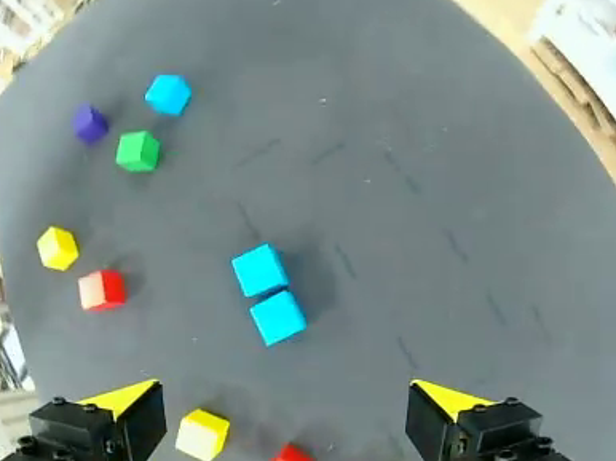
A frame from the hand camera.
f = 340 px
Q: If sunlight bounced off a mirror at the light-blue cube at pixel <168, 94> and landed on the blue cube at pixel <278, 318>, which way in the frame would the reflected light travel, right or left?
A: Right.
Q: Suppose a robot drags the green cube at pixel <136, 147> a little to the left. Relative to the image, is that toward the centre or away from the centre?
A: Away from the centre.
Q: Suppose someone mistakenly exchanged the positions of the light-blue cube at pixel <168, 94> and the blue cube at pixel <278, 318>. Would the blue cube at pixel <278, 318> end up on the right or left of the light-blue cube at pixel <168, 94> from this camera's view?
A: Left.
